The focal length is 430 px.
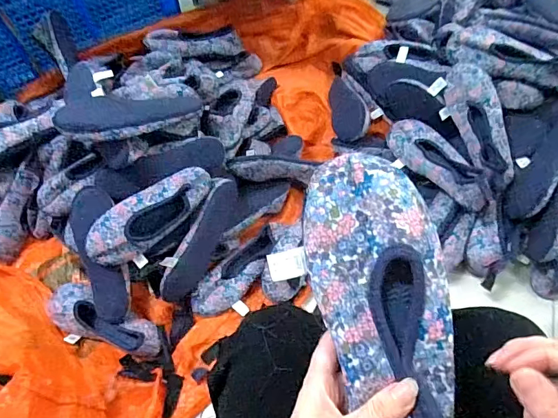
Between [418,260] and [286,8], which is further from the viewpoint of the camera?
[286,8]

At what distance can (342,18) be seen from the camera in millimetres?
1220

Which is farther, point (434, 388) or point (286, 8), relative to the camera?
point (286, 8)

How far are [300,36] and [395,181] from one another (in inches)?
40.01

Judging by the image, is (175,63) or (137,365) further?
(175,63)

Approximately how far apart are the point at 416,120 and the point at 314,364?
743mm

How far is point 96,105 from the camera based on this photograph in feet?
2.65

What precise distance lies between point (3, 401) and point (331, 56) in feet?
3.51

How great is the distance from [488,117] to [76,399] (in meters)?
0.91

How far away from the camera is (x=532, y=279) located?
0.87 m

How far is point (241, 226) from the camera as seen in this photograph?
0.92 meters

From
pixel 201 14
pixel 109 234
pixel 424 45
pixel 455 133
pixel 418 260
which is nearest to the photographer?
pixel 418 260

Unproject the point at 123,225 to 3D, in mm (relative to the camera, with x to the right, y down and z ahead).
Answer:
(-281, 31, 781)

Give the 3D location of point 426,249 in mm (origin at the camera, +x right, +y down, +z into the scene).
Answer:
(102, 28, 300)

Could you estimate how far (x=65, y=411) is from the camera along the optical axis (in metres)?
0.66

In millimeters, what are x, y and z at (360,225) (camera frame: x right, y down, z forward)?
(60, 12, 319)

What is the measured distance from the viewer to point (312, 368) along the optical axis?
319 mm

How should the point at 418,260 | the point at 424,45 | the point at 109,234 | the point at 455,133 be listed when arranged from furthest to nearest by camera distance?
the point at 424,45
the point at 455,133
the point at 109,234
the point at 418,260

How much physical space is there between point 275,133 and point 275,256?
73.5cm

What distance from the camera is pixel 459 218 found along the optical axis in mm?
884

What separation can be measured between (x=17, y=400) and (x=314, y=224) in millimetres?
562

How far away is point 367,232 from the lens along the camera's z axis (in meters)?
0.32

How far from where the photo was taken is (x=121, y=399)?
31.01 inches
